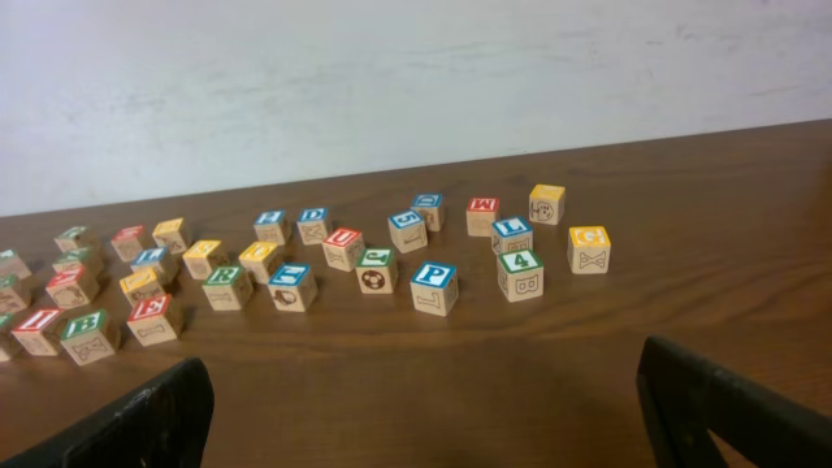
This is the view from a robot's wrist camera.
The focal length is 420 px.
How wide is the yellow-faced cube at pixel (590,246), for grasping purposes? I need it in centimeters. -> I'd say 3 cm.
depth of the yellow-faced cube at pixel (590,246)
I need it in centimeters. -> Around 35 cm.
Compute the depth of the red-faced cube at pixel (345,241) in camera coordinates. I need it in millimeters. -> 413 mm.
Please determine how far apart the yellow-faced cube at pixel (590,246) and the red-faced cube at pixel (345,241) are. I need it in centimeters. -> My estimate is 22 cm.
